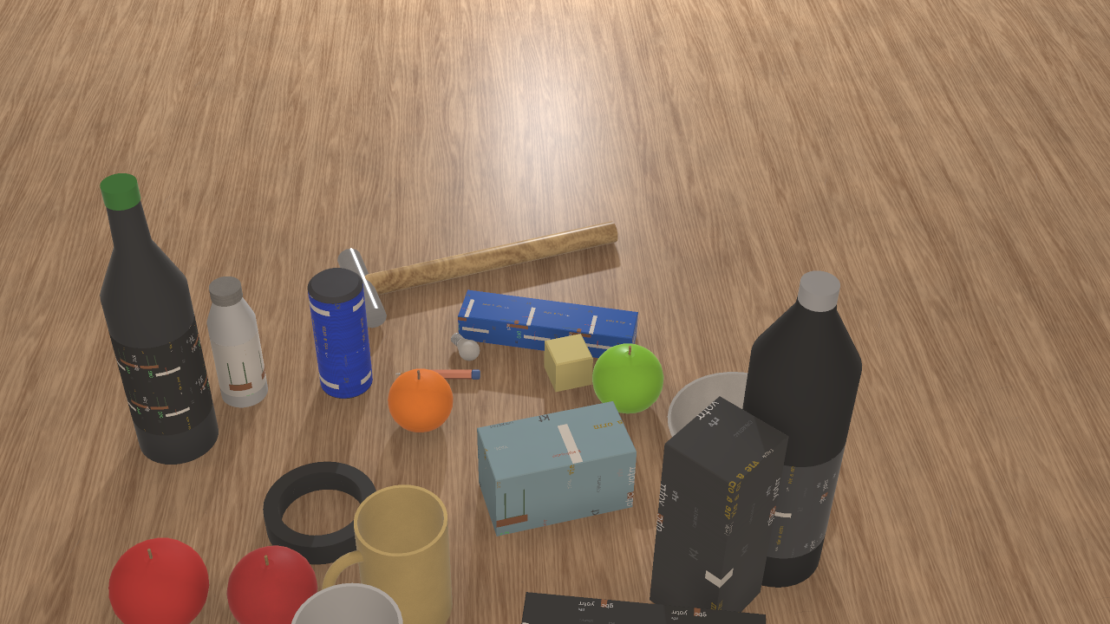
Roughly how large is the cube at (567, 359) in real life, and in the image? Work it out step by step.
True size ≈ 5.3 cm
Edge pixels: (563, 337), (573, 388)
Size in pixels = sqrt((573 - 563)^2 + (388 - 337)^2) = 52 px
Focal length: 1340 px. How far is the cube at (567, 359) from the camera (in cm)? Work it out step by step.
Depth = focal length * true size / size in pixels = 1340 * 5.3 / 52 = 136.6 cm
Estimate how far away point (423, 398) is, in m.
1.28
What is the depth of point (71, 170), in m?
1.65
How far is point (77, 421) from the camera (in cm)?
132.2
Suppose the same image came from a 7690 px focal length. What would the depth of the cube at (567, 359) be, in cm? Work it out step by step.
Depth = focal length * true size / size in pixels = 7690 * 5.3 / 52 = 783.8 cm
